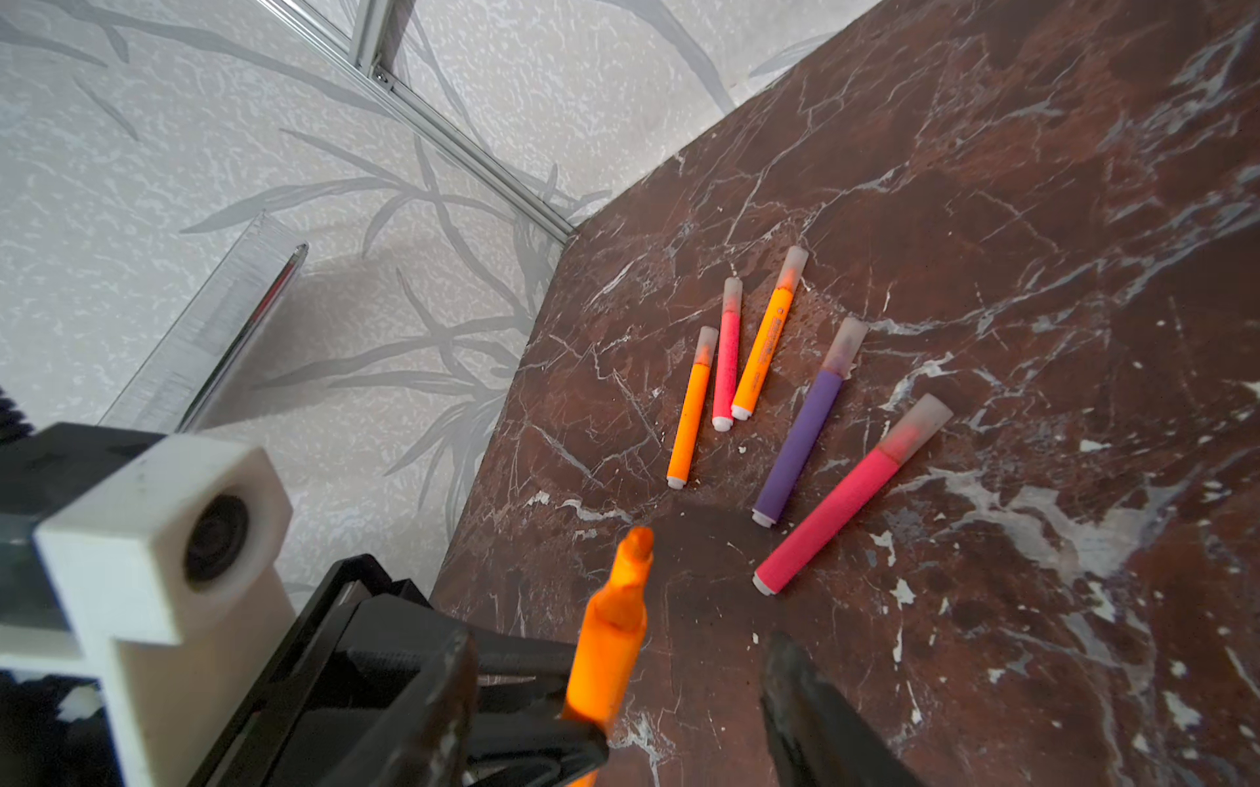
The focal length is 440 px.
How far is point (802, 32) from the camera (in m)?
0.482
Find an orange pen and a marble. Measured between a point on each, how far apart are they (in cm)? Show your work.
Orange pen: at (781, 302), depth ≈ 33.3 cm
Marble: at (1004, 159), depth ≈ 26.0 cm
Gap in the image plane ≈ 12.2 cm
Depth gap = 33.3 - 26.0 = 7.3 cm
Total distance = √(gap in the image plane² + depth gap²) = √(12.2² + 7.3²) = 14.2 cm
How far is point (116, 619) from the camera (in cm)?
8.4
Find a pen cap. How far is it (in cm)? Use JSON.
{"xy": [929, 414], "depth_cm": 22.4}
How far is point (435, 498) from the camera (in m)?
0.707
